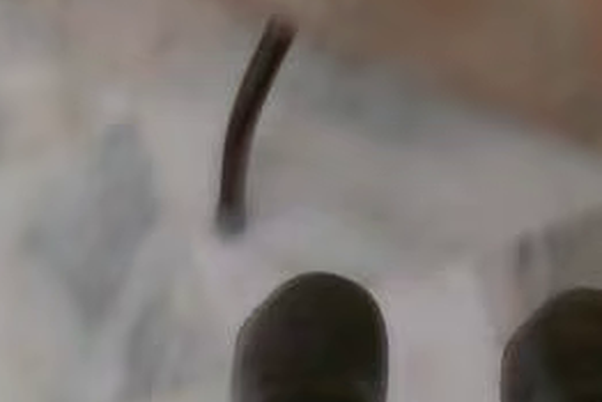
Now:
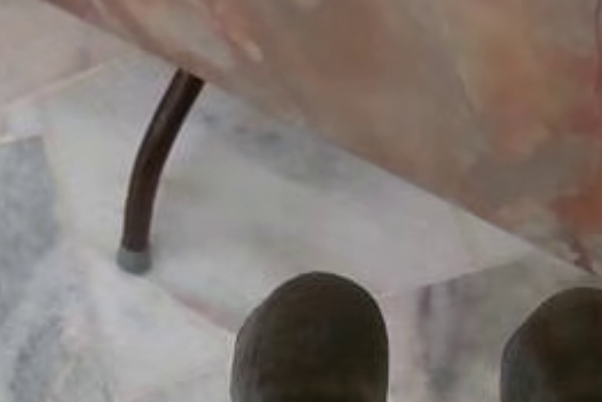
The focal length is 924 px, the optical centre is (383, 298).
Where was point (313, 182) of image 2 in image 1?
[400, 142]
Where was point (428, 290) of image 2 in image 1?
[524, 239]
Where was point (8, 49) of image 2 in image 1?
[93, 38]
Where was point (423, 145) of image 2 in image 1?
[519, 88]
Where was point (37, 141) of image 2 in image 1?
[131, 126]
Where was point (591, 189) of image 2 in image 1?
out of view
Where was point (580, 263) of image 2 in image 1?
out of view
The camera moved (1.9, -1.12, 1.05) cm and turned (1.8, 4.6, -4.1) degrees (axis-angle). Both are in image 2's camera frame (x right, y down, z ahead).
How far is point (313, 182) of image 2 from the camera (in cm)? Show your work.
In image 1: (400, 142)
Lens distortion: small
With the camera's turn undone = (400, 142) rotated by (-1.8, -4.6, 4.1) degrees = (336, 170)
Parallax in x = 336 − 313 = 23 px
Pixels from centre = 336 − 383 = -47 px
Depth = (focal length × move right − pixels from centre × move ahead) / parallax = (924 × 1.9 − (-47) × 1.05) / 23 = (1755.6 − (-49.35)) / 23 = 1804.95 / 23 = 78.5 cm
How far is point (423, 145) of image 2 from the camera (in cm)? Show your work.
In image 1: (519, 88)
Lens distortion: small
With the camera's turn undone = (519, 88) rotated by (-1.8, -4.6, 4.1) degrees = (457, 128)
Parallax in x = 457 − 423 = 34 px
Pixels from centre = 457 − 383 = 74 px
Depth = (focal length × move right − pixels from centre × move ahead) / parallax = (924 × 1.9 − 74 × 1.05) / 34 = (1755.6 − 77.7) / 34 = 1677.9 / 34 = 49.4 cm
